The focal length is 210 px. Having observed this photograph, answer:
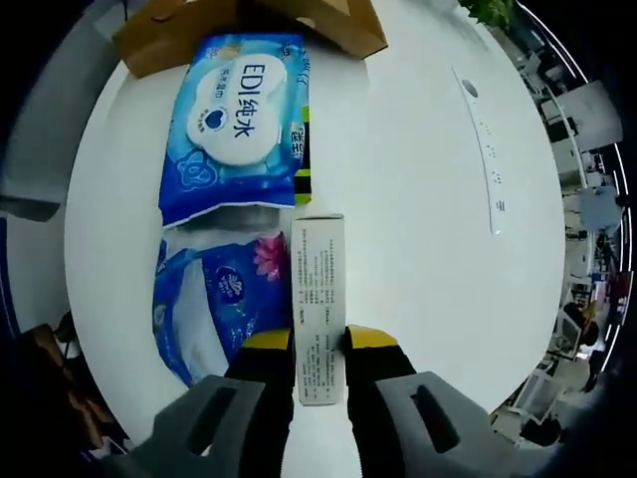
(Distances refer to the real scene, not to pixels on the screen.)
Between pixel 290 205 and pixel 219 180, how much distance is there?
2.10 inches

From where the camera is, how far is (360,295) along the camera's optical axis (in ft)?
0.57

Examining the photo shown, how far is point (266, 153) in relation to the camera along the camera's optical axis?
0.13m

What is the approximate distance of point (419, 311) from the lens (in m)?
0.19

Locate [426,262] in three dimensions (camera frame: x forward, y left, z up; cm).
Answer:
(18.9, -10.6, -2.7)

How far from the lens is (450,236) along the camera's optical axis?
19.6 cm

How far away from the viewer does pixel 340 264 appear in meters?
0.11

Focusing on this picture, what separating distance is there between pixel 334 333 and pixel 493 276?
0.833 ft

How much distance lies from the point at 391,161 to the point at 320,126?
0.07 meters

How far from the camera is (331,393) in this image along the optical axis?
0.320 feet

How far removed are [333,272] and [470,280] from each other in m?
0.20

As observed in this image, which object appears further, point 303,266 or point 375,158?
point 375,158

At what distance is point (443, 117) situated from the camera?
20.4 cm

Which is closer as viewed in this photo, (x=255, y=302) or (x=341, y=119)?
(x=255, y=302)

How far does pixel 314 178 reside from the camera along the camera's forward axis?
6.72 inches

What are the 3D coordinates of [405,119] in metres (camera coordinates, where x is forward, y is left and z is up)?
(0.192, -0.094, 0.128)

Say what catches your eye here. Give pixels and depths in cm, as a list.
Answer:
- slim white carton [318,299]: 10.8 cm
- blue wipes pack [239,124]: 12.7 cm
- blue tissue pack [214,299]: 9.9 cm
